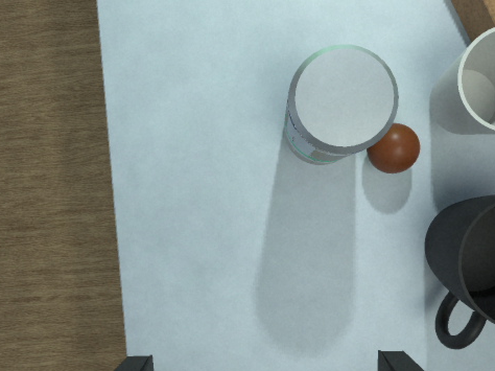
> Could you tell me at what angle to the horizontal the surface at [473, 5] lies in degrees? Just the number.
90
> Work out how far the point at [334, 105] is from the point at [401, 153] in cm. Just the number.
11
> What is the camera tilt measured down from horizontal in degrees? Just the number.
86
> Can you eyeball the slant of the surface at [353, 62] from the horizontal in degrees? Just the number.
0
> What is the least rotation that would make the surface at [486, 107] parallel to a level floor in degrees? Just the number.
0
